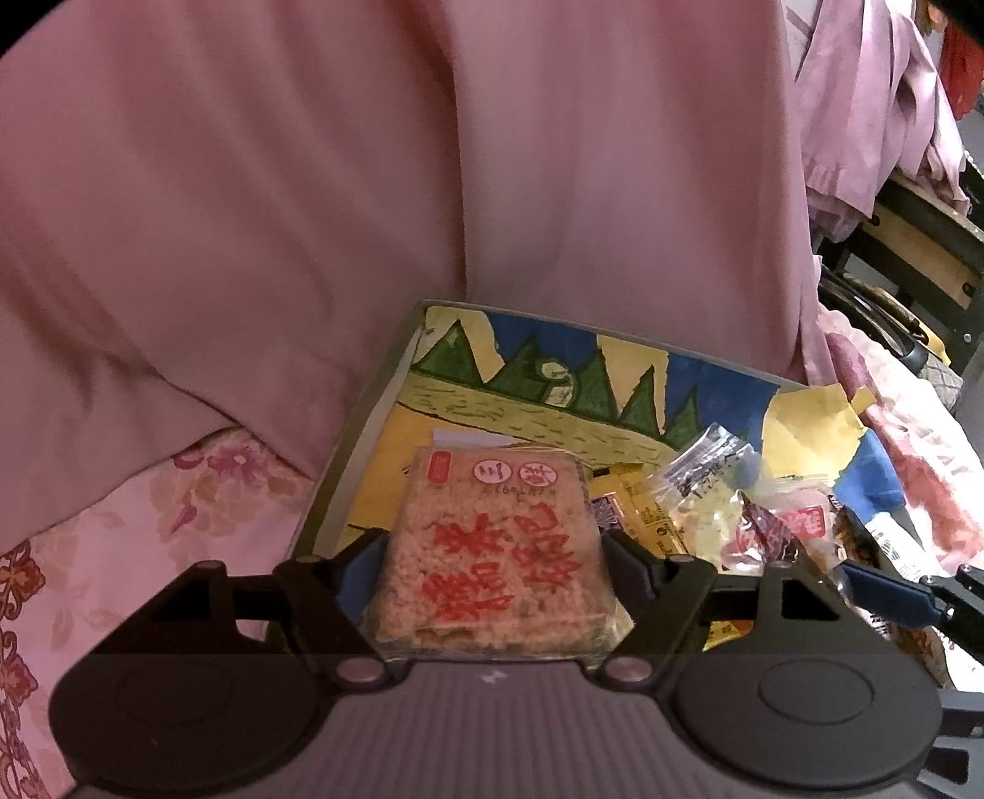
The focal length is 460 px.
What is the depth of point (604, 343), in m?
0.303
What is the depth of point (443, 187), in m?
0.249
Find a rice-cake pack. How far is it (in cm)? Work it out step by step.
Position in the image: (499, 535)
Endpoints: (386, 548), (603, 554)
Apparent size = sqrt((603 - 386)^2 + (554 - 548)^2) = 217 px
Physical size ≈ 6.4 cm
Distance from the camera = focal length * physical size / apparent size = 460 * 6.4 / 217 = 13.6 cm
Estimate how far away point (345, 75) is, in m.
0.184
